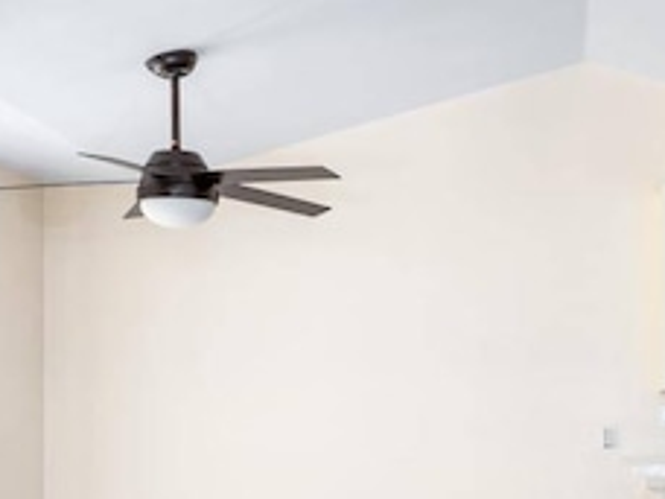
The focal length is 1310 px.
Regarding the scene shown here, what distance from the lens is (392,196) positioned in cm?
622

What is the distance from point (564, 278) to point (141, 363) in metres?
2.04

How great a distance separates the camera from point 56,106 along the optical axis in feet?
16.8

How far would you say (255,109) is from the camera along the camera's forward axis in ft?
18.5

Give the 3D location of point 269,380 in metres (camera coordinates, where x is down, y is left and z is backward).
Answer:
(0.62, 0.29, -6.22)

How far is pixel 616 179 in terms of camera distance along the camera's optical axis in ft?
19.9

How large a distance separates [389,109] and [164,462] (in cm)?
196

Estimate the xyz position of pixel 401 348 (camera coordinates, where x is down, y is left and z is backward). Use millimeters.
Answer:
(467, -324, -6146)

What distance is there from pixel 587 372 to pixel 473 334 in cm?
56

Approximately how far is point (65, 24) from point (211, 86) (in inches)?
37.7

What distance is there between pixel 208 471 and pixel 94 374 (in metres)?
0.71

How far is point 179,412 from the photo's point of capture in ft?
20.6

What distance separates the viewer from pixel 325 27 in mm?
4839

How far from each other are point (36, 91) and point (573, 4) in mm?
2069

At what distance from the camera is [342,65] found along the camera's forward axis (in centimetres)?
533

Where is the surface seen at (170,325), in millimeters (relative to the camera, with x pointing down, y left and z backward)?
(367, 758, -6326)

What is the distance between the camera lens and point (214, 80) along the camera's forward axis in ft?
17.0

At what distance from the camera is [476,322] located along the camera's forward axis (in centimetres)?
610
